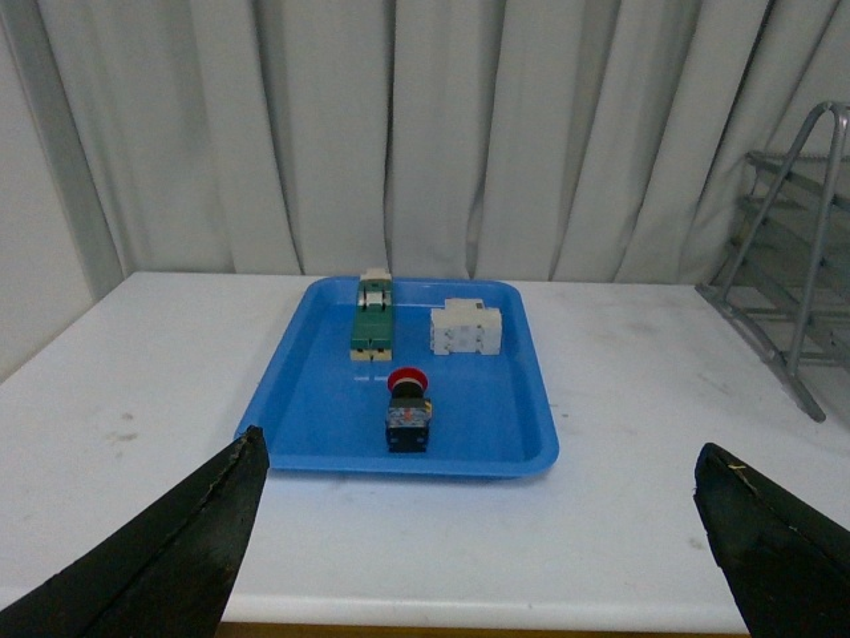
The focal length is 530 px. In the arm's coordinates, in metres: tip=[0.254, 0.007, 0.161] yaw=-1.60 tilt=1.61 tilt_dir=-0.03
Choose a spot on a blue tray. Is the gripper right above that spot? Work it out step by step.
Blue tray: at (320, 402)
Where the gripper would land: below the image
Offset right in the image ≈ -0.103 m
Offset up in the image ≈ 0.343 m
Image right, in the arm's axes = (cos(yaw), sin(yaw)) = (cos(-1.60), sin(-1.60)) = (-0.029, -1.000)
Image up, in the arm's axes = (-sin(yaw), cos(yaw)) = (1.000, -0.029)
Move = offset right × image right + offset up × image up = -0.103 × (-0.029, -1.000) + 0.343 × (1.000, -0.029) = (0.346, 0.093) m
New position = tip + move = (0.254, 0.007) + (0.346, 0.093) = (0.600, 0.100) m
Distance to move = √(0.346² + 0.093²) = 0.358 m
Lined up (within 0.02 m)? 0.358 ≥ 0.02, so no
